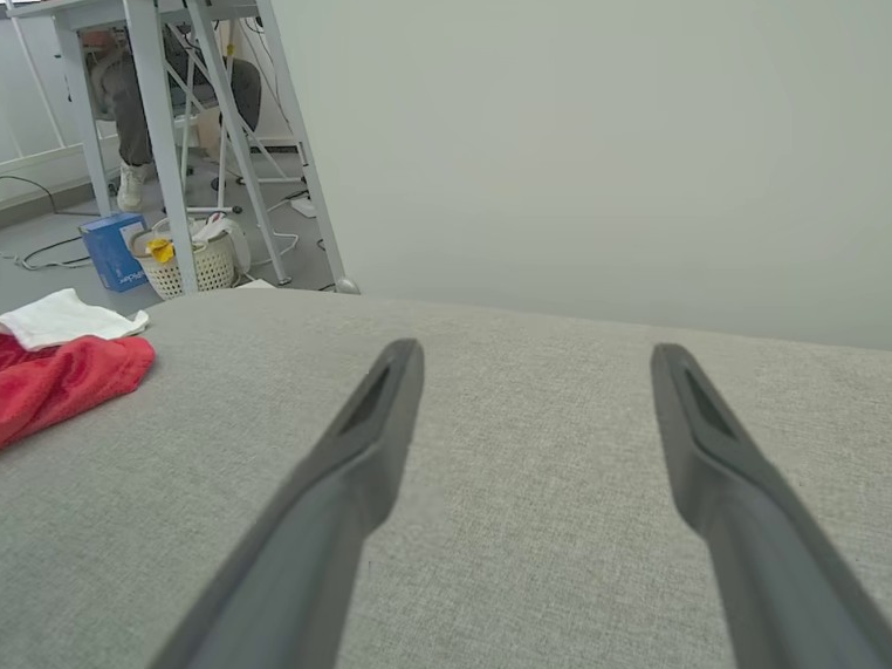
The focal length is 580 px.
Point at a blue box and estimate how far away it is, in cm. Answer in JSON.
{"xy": [110, 233], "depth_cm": 149.5}
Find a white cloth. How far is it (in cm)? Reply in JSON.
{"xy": [57, 318], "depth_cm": 46.3}
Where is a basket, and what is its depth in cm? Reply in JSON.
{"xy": [214, 257], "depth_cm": 141.7}
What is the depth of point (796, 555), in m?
0.07
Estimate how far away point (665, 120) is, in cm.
53.8
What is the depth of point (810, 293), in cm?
54.5
